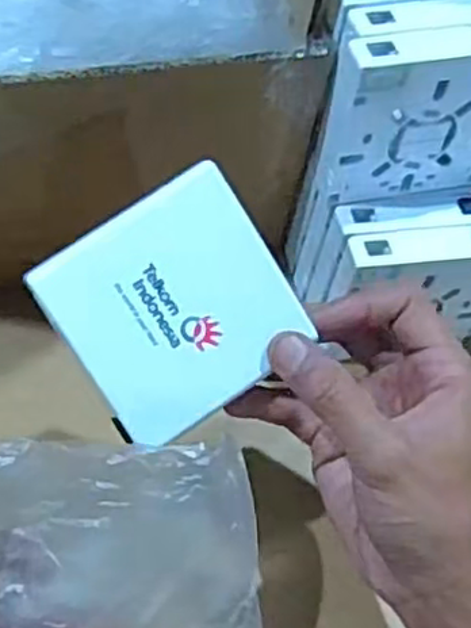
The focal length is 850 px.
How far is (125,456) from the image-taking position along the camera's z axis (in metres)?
0.308

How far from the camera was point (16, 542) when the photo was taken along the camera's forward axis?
32.0 cm

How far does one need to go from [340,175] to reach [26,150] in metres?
0.153

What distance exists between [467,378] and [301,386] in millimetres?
72

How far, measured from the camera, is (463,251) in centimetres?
43.1

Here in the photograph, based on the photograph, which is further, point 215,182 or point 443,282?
point 443,282

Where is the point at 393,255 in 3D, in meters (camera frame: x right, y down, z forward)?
(0.077, -0.029, 0.423)

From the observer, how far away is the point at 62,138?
1.308ft

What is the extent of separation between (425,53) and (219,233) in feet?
0.431

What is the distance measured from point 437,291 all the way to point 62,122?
207mm

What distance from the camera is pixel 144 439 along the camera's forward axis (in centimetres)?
33.0

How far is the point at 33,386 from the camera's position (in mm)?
450

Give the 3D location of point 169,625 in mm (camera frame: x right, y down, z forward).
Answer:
(-27, 128, 350)

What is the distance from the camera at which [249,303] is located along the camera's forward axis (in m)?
0.338

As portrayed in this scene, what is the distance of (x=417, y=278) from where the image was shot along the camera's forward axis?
43.4 cm

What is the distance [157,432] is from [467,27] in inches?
9.04

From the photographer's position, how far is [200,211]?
1.090 feet

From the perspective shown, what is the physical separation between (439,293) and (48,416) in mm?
214

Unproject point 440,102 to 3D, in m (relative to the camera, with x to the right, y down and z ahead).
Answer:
(0.094, -0.098, 0.397)
